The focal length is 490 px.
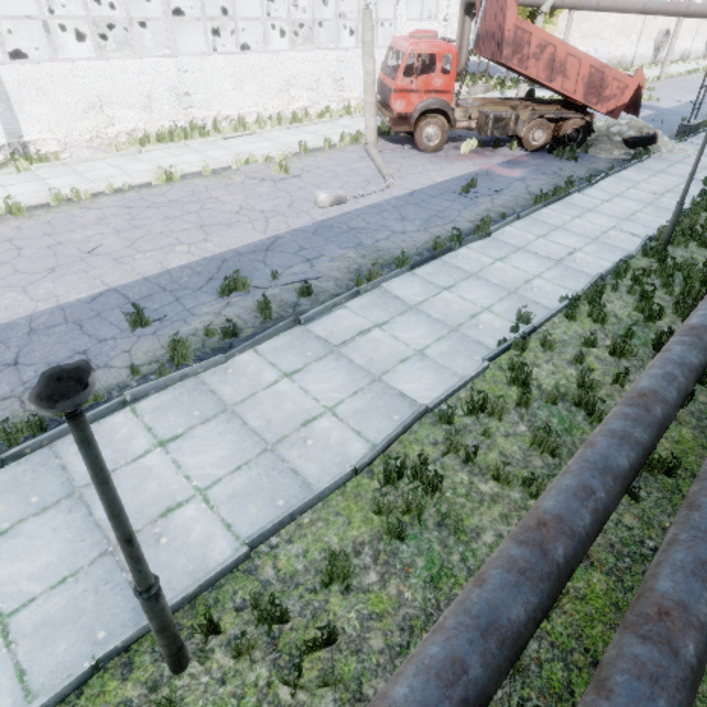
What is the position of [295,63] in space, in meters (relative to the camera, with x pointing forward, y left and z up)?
(20.98, 2.56, 13.09)

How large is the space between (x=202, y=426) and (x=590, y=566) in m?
5.09

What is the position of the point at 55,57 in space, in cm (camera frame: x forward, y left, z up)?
(1561, 956, 961)

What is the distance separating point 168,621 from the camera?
421 centimetres

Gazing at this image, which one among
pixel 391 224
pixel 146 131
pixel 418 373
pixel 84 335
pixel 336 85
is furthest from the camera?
pixel 336 85

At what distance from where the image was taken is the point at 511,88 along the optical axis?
100ft

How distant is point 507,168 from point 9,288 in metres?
14.9

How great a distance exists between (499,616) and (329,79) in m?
24.3

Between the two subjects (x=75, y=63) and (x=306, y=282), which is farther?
(x=75, y=63)

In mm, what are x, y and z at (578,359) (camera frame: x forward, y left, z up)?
(7988, -3815, -83)

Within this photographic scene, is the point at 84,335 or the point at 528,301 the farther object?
the point at 528,301

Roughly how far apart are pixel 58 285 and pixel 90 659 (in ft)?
24.5

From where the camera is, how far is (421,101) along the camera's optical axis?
16.6 metres

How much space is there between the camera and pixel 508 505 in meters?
5.94

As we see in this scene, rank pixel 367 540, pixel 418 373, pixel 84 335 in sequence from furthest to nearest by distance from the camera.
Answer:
pixel 84 335 → pixel 418 373 → pixel 367 540

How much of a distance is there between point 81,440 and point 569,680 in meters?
4.56

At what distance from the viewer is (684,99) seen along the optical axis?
29811 millimetres

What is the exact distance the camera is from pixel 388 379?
25.3 ft

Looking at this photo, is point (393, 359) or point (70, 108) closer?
point (393, 359)

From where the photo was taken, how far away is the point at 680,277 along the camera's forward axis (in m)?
10.4

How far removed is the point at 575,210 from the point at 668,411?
9.85 m

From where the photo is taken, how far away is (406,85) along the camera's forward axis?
1619cm

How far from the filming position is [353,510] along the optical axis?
19.5 feet
